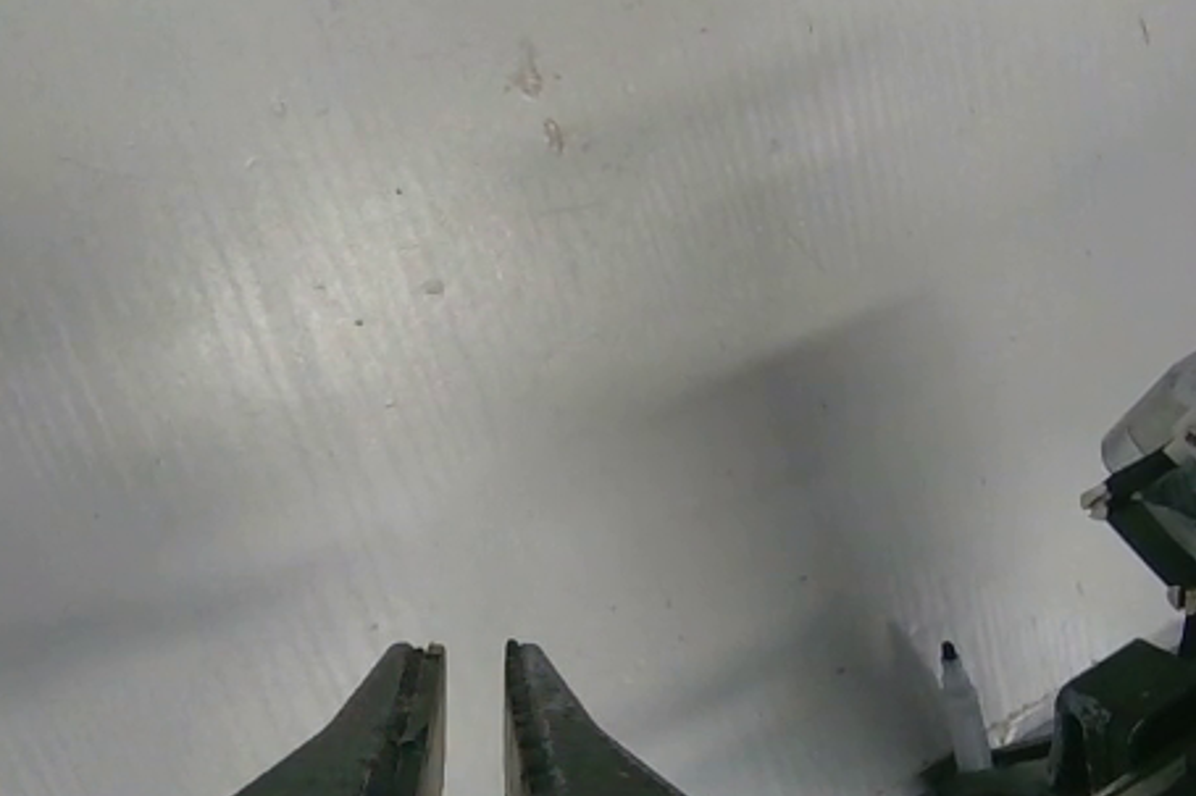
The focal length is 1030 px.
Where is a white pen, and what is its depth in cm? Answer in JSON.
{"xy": [963, 715], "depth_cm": 28.1}
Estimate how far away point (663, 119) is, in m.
0.22
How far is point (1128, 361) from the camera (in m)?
0.28
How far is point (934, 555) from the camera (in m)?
0.27
